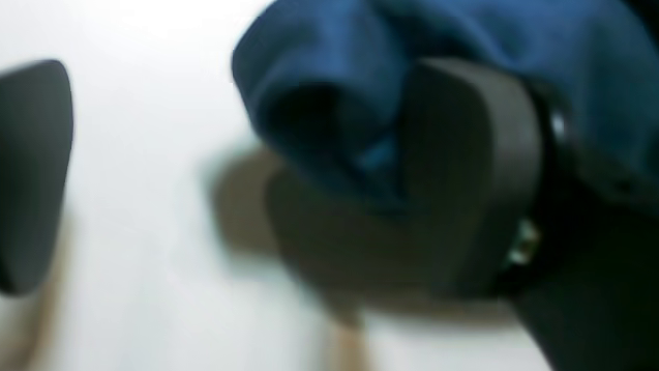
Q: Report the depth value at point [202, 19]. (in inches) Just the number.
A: 6
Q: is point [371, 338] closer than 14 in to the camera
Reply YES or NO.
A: YES
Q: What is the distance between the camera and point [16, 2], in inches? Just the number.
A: 5
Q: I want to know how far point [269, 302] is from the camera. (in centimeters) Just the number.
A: 16
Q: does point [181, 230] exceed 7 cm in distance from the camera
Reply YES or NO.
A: YES
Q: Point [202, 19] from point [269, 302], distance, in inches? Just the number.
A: 3
